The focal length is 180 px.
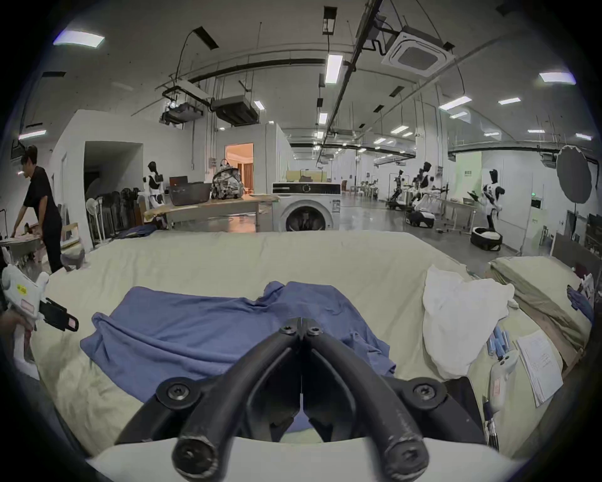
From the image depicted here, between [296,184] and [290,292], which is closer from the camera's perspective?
[290,292]

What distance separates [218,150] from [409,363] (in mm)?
7422

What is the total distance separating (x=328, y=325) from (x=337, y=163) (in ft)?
25.402

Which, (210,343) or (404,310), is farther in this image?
(404,310)

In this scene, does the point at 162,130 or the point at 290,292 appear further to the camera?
the point at 162,130

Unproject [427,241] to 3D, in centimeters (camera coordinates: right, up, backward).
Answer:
(229.2, -1.3, -270.9)

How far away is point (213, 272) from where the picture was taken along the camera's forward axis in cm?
54.0

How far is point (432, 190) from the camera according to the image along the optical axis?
3.319 metres

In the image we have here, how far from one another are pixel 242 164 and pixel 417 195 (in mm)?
5891

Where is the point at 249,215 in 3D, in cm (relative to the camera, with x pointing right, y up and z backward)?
(-48.1, 24.1, -159.9)

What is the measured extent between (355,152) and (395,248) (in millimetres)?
7322

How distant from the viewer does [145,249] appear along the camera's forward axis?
2.252ft

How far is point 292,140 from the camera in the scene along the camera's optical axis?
732.0cm

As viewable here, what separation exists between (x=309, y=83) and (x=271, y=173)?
13.275ft

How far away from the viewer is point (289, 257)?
66.2 cm

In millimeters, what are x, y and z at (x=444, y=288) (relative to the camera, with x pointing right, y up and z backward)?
(414, -138, -394)

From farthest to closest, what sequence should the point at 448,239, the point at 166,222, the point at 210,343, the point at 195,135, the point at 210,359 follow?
the point at 195,135 > the point at 448,239 > the point at 166,222 > the point at 210,343 > the point at 210,359

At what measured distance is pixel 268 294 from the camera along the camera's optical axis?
0.399m

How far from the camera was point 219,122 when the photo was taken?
5.386 meters

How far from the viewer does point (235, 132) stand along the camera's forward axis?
18.314ft

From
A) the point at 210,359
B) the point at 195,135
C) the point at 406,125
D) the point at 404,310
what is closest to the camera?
the point at 210,359

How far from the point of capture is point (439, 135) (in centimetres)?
439.5

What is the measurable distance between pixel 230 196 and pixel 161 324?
1165 mm
